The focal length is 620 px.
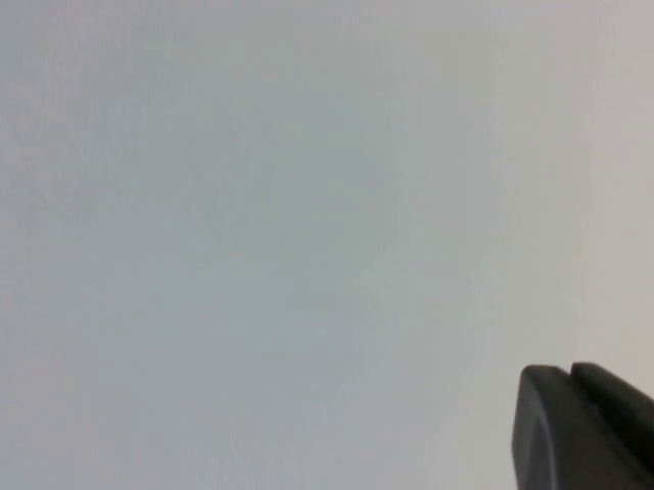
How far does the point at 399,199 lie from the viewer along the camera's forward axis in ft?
1.438

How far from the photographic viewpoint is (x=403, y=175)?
434 millimetres

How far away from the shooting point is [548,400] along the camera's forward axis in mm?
96

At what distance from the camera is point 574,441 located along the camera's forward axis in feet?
0.270

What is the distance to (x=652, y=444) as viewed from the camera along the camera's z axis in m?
0.084

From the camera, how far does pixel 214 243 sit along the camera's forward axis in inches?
17.24
